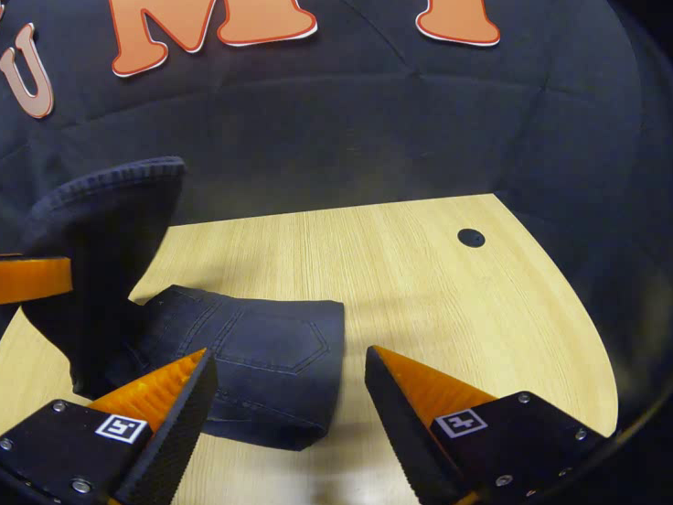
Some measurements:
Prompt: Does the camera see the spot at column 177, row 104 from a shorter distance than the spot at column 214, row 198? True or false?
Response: true

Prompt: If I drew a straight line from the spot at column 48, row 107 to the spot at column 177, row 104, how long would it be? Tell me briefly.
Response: 341 millimeters

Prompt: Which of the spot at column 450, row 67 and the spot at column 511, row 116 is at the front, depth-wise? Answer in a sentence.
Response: I'd say the spot at column 450, row 67.

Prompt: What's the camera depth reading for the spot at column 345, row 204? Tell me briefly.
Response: 558 millimeters, roughly.

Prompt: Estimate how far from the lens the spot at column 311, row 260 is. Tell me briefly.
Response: About 432 millimeters from the camera.

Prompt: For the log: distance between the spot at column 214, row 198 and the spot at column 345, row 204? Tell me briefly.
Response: About 256 millimeters, straight-line.

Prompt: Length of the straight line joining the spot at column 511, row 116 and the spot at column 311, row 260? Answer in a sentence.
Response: It's about 476 millimeters.

